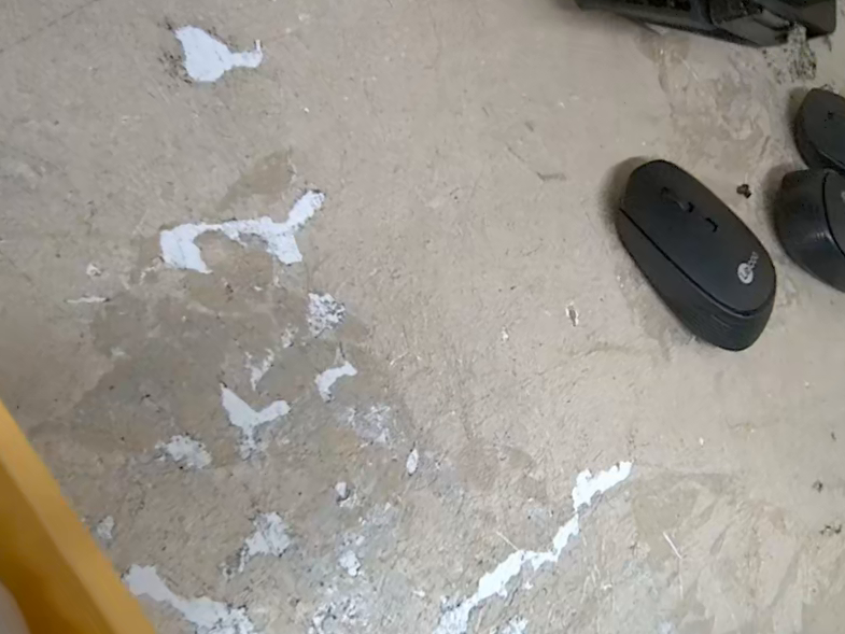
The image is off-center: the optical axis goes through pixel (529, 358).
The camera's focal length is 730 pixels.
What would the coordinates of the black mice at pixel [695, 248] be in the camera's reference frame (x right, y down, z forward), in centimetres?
(7.8, -4.6, 33.7)

